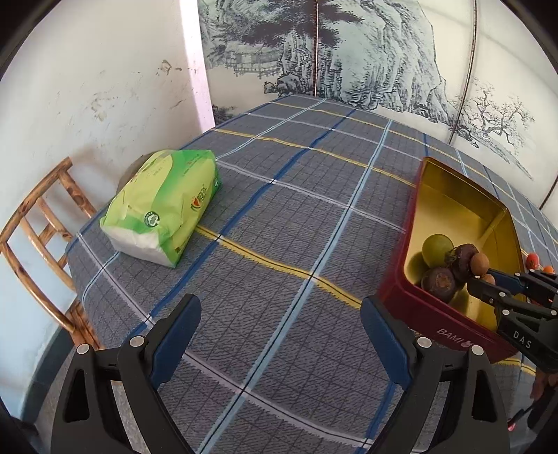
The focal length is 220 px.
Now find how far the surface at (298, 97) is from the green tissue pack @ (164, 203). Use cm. Roughly 56.3 cm
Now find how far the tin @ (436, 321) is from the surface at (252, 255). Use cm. Roughly 17.4 cm
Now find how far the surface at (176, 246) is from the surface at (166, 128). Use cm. Roughly 85.1 cm
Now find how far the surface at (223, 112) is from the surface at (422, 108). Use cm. Roughly 80.8 cm
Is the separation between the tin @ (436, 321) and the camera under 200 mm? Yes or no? Yes
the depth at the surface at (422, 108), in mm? Roughly 475 mm
